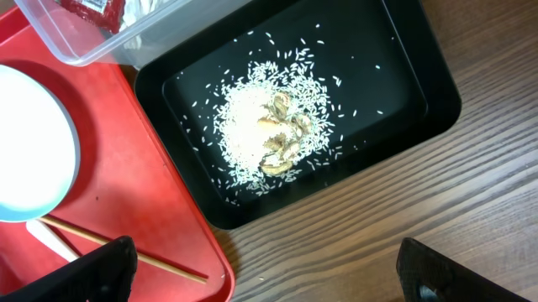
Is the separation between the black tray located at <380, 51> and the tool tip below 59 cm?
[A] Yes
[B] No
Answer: A
